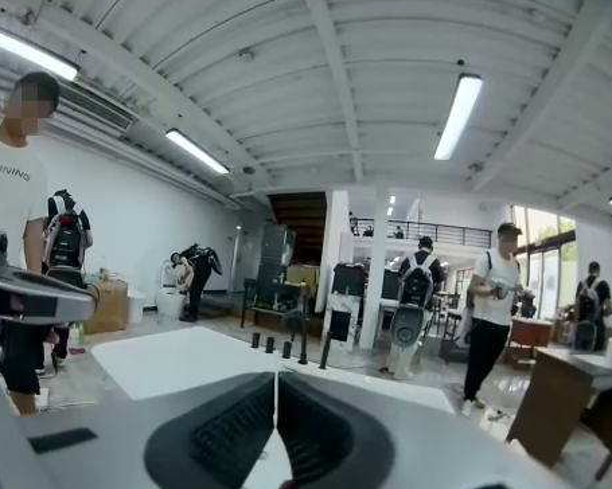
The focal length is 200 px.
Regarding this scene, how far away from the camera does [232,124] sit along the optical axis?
228.9cm

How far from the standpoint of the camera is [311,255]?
178.50 inches

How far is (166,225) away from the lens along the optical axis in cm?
312.8

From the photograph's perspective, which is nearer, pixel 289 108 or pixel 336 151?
pixel 289 108

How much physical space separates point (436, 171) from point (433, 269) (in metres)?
1.735

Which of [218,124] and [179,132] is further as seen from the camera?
[218,124]

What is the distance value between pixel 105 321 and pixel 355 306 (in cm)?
308.8

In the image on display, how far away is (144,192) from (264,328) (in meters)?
3.055

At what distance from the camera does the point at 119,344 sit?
0.675 m

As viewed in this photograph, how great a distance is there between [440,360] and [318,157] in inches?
135.22

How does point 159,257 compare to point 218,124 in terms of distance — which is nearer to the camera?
point 218,124

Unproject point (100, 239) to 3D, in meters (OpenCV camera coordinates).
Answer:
(-2.898, -0.160, 2.064)

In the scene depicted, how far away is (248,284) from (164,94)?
2.758 metres

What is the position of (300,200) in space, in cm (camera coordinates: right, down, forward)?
(-9.8, -86.6, 401.1)

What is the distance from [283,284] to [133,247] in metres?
2.482

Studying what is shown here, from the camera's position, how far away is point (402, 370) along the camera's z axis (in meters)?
1.850

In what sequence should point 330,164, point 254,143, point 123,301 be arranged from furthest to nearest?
point 330,164 → point 254,143 → point 123,301

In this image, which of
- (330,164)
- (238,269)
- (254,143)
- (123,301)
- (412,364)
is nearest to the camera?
(123,301)

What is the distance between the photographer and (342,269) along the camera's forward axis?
128.80 inches

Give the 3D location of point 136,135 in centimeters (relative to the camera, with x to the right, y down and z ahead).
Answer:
(-233.9, -165.9, 218.2)

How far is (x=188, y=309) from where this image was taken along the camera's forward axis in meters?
2.883

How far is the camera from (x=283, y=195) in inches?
159.79

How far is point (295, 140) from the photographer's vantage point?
2.588 m
